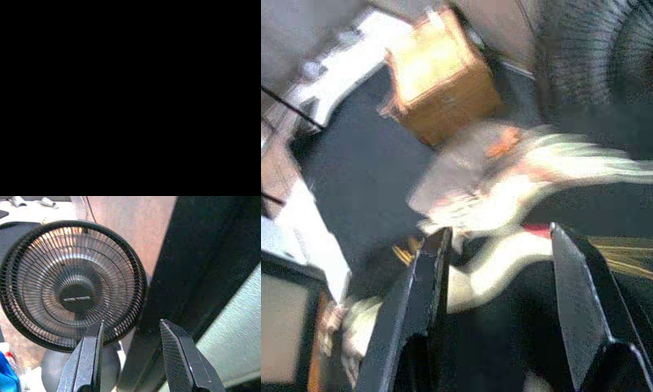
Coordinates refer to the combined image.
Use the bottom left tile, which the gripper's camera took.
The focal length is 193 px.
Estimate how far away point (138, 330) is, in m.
0.474
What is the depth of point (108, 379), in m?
0.794
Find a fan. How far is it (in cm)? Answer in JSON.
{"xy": [73, 284], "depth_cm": 45.9}
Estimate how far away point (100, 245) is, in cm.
43.3
